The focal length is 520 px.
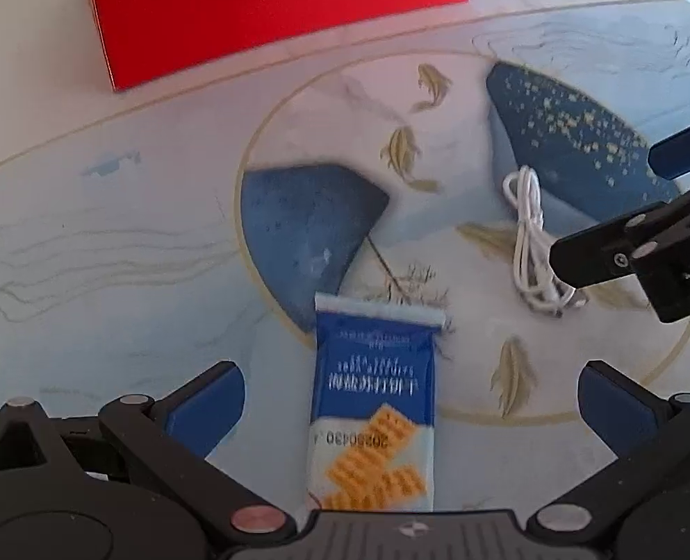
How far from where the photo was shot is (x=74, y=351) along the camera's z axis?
194 mm

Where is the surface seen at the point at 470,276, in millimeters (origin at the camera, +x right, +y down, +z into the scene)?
(54, -1, 220)

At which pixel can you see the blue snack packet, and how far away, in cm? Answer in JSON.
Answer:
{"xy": [374, 418], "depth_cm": 16.8}

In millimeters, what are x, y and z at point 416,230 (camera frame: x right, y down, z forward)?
(32, -23, 233)

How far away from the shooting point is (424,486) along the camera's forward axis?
6.12 inches

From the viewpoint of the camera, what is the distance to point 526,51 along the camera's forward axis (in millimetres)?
328

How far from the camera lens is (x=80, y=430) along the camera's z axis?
91mm

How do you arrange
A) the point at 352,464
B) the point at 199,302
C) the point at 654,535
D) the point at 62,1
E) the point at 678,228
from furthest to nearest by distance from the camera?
the point at 62,1
the point at 199,302
the point at 352,464
the point at 678,228
the point at 654,535

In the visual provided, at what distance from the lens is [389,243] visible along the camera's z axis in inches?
9.00

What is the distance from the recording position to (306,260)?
22.3 cm

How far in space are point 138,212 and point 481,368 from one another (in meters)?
0.170

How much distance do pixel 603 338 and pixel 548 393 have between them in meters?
0.039

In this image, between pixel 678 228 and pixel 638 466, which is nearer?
pixel 638 466

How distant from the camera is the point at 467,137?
10.66 inches

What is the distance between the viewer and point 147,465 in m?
0.076

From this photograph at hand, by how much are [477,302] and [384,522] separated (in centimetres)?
15.9

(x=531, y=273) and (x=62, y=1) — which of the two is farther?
(x=62, y=1)

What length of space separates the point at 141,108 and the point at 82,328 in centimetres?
14.2
